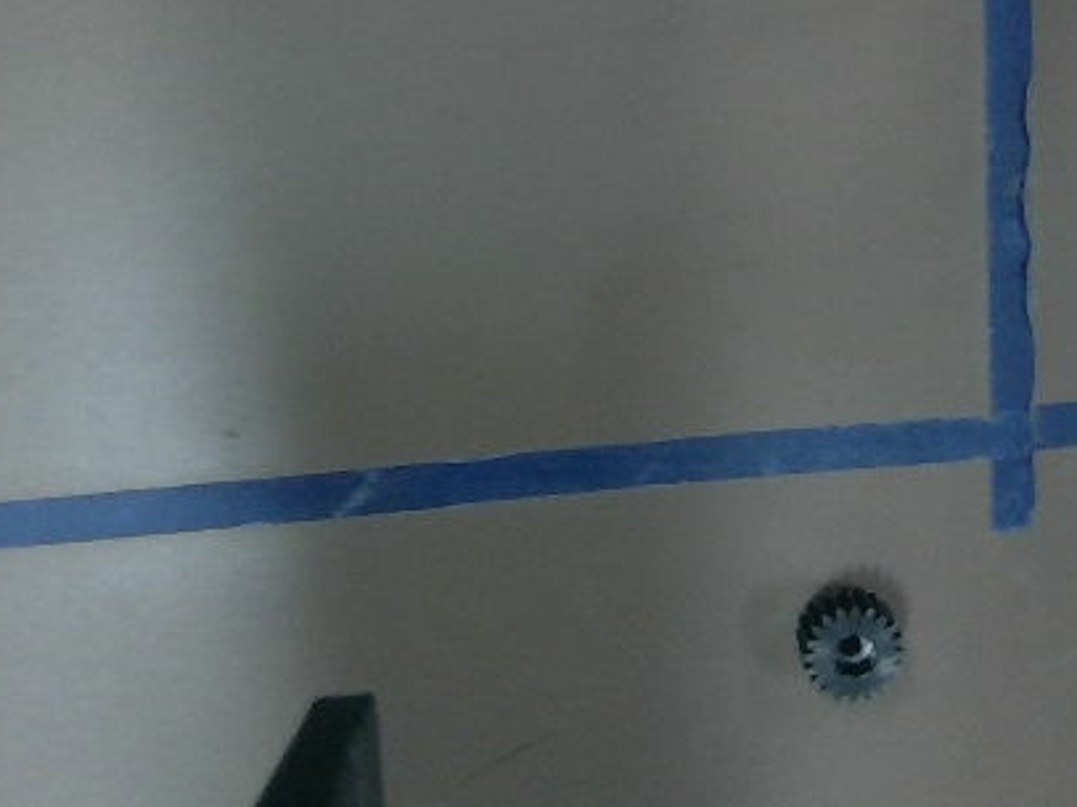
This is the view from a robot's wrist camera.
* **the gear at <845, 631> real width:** 2 cm.
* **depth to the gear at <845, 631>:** 26 cm.
